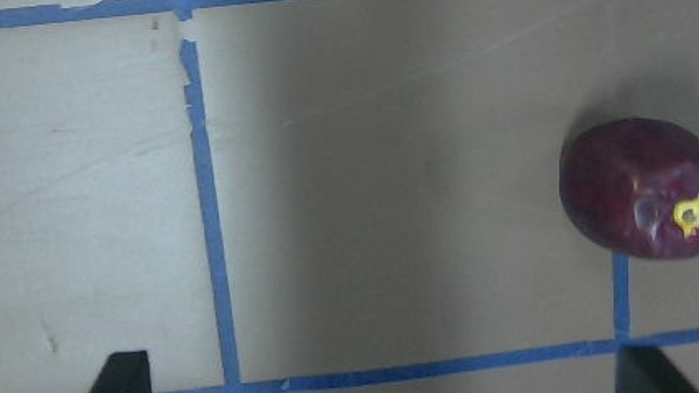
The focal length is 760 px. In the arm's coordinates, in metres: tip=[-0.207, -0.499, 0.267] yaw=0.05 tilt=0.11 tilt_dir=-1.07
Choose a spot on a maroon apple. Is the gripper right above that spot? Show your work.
Maroon apple: at (642, 189)
Spot straight below the gripper: (318, 92)
Offset right in the picture ≈ 0.158 m
Offset up in the picture ≈ -0.038 m
Picture right, in the arm's axes = (cos(yaw), sin(yaw)) = (cos(0.05), sin(0.05)) = (0.999, 0.050)
Picture up, in the arm's axes = (-sin(yaw), cos(yaw)) = (-0.050, 0.999)
Move = offset right × picture right + offset up × picture up = 0.158 × (0.999, 0.050) + (-0.038) × (-0.050, 0.999) = (0.160, -0.030) m
Goal = tip + move = (-0.207, -0.499) + (0.160, -0.030) = (-0.047, -0.529) m
Length of the move = √(0.160² + (-0.030)²) = 0.163 m
Lined up (within 0.02 m)? 0.163 ≥ 0.02, so no
